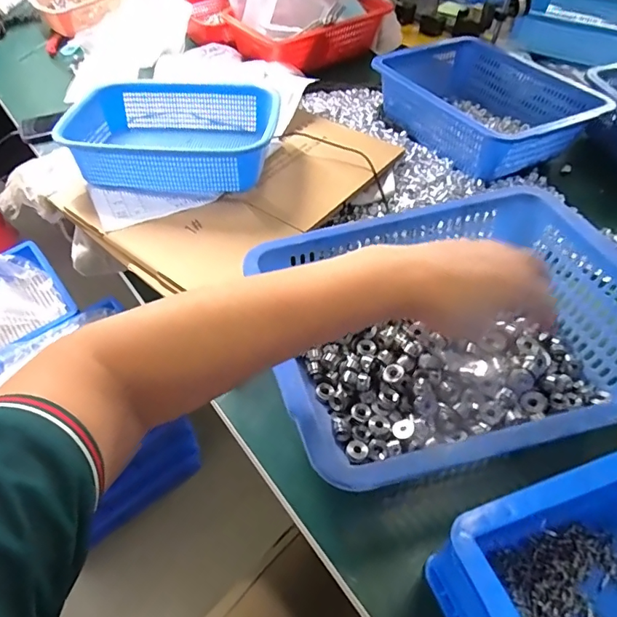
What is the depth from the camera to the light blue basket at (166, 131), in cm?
64.9
